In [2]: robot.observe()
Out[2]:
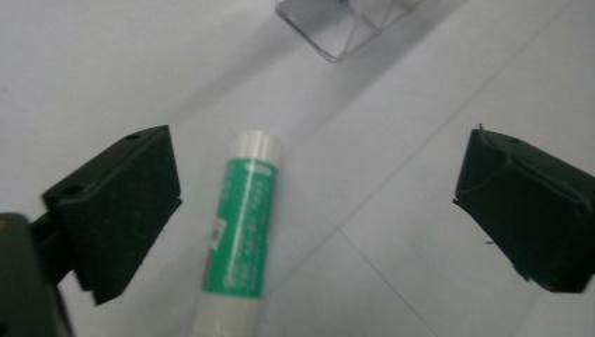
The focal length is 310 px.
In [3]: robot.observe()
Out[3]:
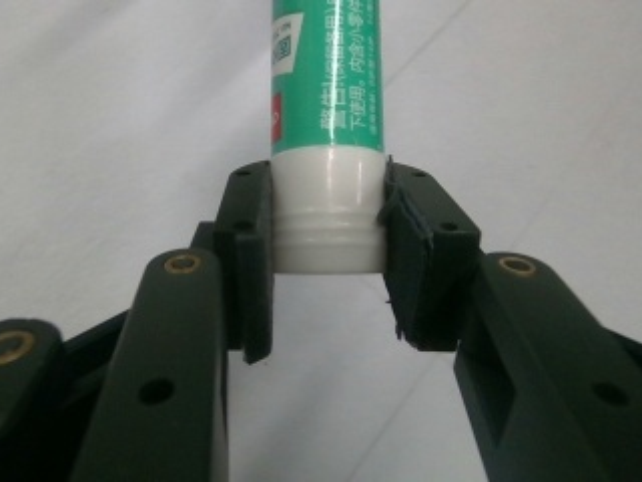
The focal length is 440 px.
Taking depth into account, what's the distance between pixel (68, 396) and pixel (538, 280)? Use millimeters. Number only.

76

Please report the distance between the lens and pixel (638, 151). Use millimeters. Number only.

232

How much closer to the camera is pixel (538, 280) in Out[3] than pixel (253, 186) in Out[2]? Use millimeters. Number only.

56

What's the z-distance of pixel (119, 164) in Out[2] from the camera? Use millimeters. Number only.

67

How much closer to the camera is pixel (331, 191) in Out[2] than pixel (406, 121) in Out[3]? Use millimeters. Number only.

37

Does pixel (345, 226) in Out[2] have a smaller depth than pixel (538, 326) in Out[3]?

No.

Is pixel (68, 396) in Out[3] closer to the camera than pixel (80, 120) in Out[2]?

Yes.

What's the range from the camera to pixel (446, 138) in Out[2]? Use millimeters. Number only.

179

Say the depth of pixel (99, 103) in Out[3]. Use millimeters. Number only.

160

